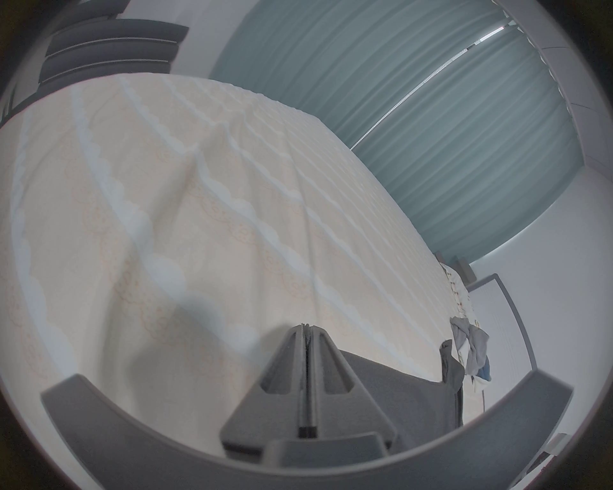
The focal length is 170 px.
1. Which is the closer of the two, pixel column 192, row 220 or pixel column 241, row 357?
pixel column 241, row 357
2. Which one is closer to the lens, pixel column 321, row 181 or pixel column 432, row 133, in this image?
pixel column 321, row 181
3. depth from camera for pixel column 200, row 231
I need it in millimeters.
99
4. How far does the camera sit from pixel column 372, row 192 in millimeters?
562
